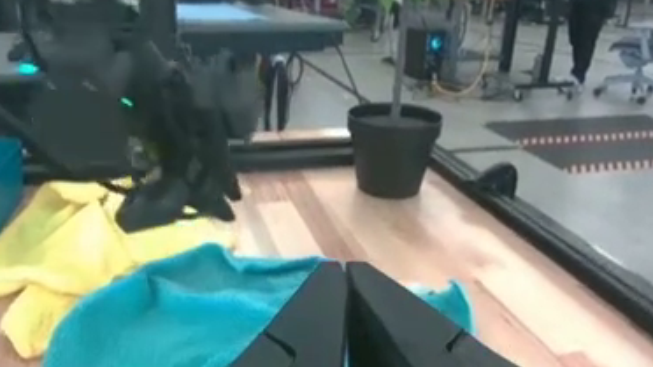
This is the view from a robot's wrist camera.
Of the spot at pixel (325, 313) and the spot at pixel (480, 336), which sits deeper in the scene?
Answer: the spot at pixel (480, 336)
How far away does the spot at pixel (304, 262) sit from the point where this was shot?
Answer: 526mm
Depth to the spot at pixel (606, 244), please.
Answer: 2539mm
Quick one: depth of the spot at pixel (346, 276)?
Answer: 97mm
How far away from the viewer does the spot at pixel (130, 260) sit?
Answer: 530mm
